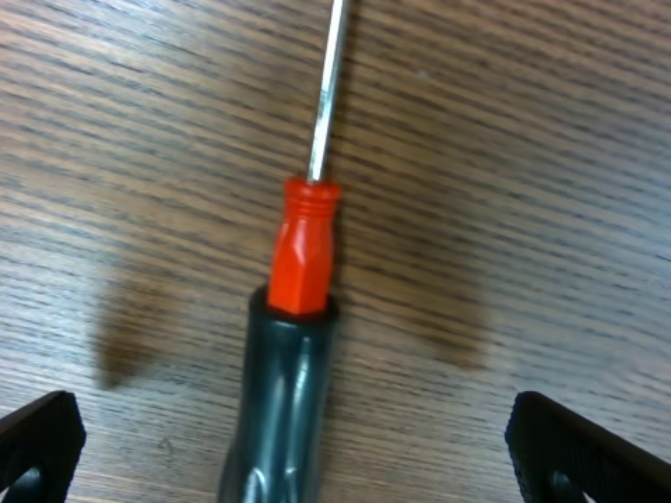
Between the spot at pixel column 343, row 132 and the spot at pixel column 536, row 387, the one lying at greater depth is the spot at pixel column 536, row 387.
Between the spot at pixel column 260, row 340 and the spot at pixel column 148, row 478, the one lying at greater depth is the spot at pixel column 148, row 478.
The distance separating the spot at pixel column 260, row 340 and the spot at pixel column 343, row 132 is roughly four centimetres.
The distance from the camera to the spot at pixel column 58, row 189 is nine centimetres.
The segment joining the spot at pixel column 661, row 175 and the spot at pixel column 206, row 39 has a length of nine centimetres.
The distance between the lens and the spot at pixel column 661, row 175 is ten centimetres.
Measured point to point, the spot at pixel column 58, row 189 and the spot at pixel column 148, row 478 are eight centimetres apart.
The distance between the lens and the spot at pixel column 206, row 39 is eight centimetres.
